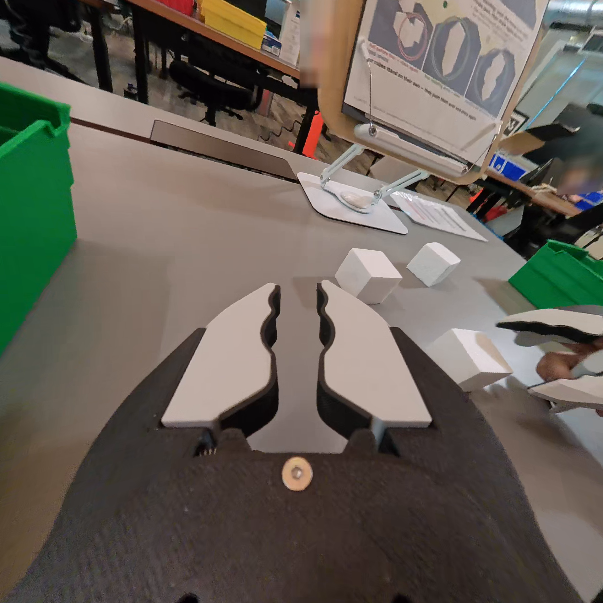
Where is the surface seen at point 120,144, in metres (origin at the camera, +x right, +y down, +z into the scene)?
(-0.253, -0.219, 0.353)

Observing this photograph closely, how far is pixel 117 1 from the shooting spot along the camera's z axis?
111.5 centimetres

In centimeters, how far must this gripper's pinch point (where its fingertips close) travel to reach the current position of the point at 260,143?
56.4

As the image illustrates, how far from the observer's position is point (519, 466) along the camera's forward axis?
0.234m

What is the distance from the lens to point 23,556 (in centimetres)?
10.8

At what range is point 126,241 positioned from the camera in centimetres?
24.2

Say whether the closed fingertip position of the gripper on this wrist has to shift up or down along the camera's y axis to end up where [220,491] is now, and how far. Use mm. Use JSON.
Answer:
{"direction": "down", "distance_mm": 45}

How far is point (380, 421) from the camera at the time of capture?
0.208 ft

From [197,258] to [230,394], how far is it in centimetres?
22.3

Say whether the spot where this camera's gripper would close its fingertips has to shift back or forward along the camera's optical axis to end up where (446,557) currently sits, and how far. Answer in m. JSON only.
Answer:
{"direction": "back", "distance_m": 0.104}

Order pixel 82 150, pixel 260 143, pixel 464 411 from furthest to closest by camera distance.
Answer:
pixel 260 143 → pixel 82 150 → pixel 464 411

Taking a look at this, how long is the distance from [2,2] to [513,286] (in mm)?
2013

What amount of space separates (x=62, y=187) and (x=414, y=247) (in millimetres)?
503

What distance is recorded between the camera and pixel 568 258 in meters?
0.465

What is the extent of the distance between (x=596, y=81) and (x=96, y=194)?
27.643ft

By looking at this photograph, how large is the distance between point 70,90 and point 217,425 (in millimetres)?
615

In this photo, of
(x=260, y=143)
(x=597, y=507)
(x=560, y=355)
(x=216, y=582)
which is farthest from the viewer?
(x=260, y=143)

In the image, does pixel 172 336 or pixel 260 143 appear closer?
pixel 172 336

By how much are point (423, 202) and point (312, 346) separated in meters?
0.701

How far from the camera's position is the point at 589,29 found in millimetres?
4528

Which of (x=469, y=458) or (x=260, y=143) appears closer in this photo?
(x=469, y=458)

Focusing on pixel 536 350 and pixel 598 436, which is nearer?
pixel 598 436

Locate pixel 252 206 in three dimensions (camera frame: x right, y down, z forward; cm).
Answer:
(-7.2, -14.1, 37.5)

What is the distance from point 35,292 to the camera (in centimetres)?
17.2

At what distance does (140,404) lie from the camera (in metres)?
0.067

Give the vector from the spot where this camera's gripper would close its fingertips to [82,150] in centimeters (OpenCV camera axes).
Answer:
(-26.9, -17.7, 16.9)

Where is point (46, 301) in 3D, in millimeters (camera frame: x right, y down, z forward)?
(-181, 0, 180)
